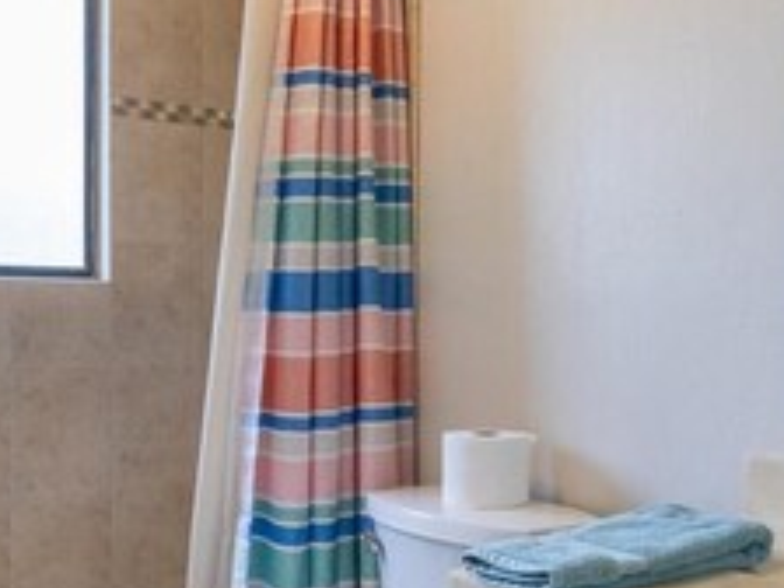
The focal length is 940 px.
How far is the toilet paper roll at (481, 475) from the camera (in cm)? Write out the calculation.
Opposite edges: (440, 470), (533, 470)
Physical size ≈ 14.7 cm
Size in the image = 533 − 440 = 93 px
Depth = focal length × physical size / size in the image = 940 × 14.7 / 93 = 148.6 cm
